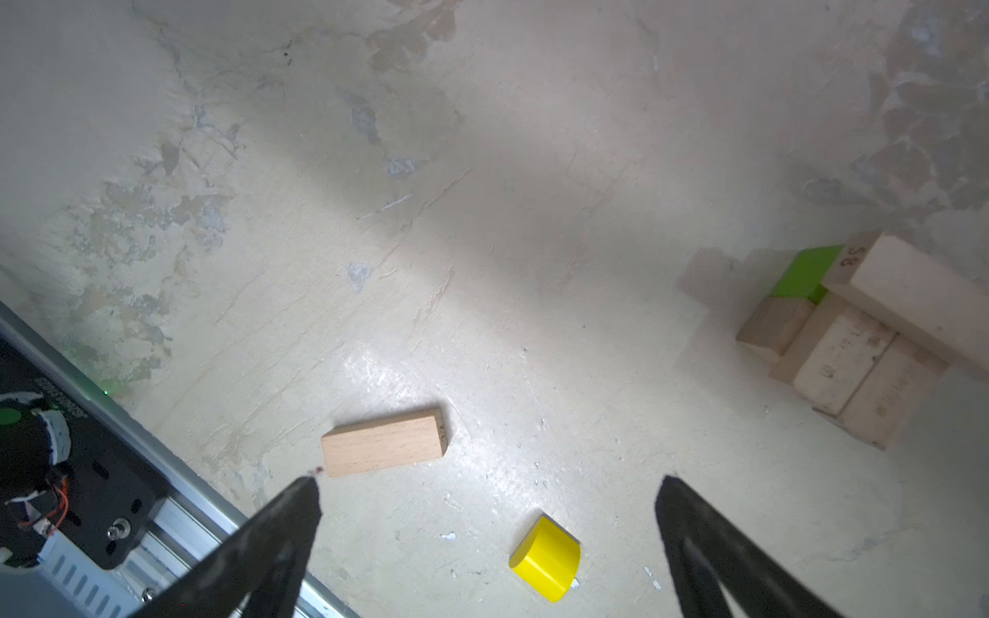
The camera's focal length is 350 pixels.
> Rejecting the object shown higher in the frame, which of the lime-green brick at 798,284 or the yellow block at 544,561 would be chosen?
the yellow block
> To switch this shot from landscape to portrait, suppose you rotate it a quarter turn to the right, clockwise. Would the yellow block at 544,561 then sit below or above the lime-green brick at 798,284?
above
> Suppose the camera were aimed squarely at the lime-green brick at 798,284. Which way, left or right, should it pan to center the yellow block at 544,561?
left
